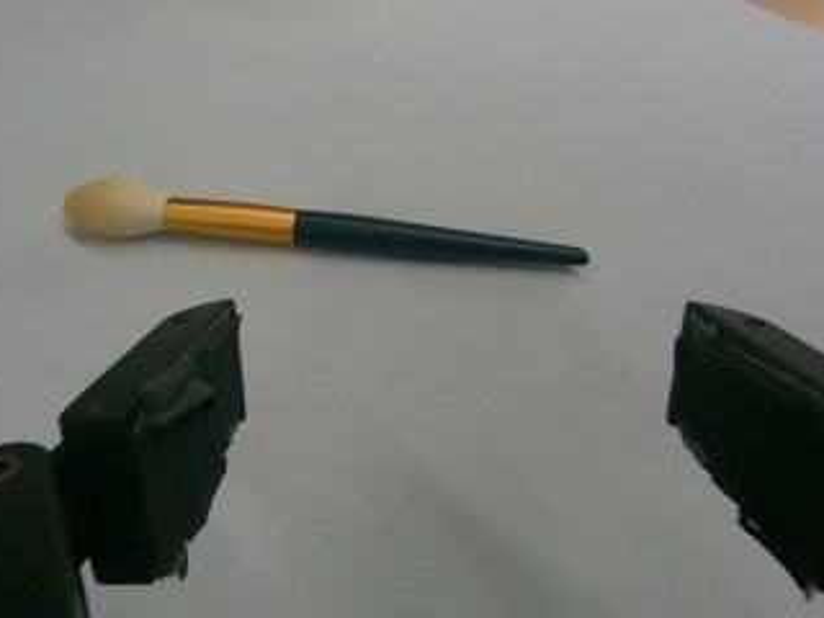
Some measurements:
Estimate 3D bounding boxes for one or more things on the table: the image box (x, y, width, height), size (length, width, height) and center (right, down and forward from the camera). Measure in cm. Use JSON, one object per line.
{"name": "makeup brush", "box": [64, 175, 526, 90], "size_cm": [18.1, 1.8, 1.5], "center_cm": [-2.9, -2.9, 20.0]}

